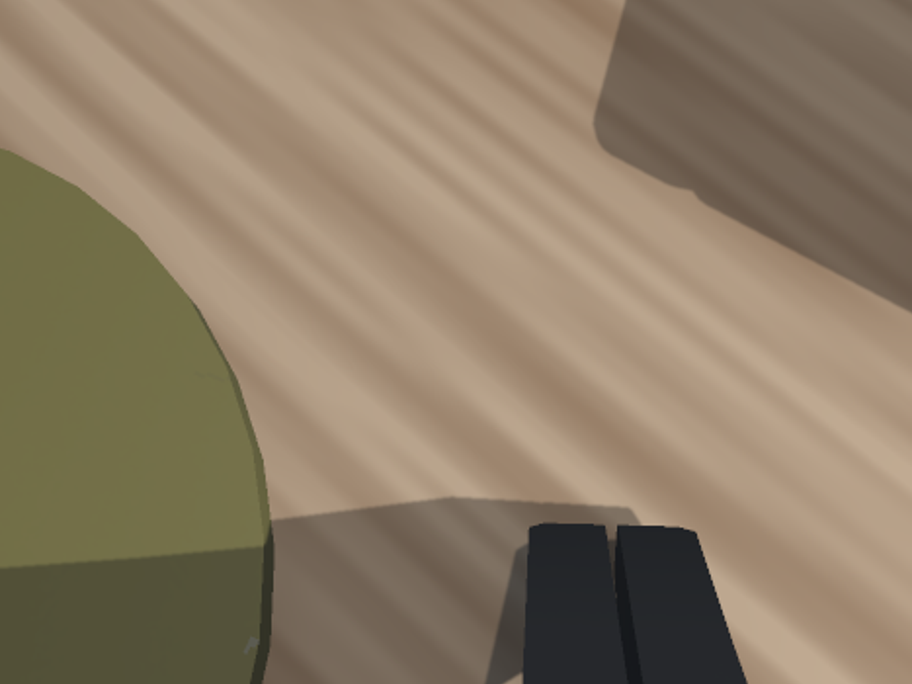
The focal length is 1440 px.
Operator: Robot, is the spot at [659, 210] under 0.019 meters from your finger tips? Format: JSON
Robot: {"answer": false}
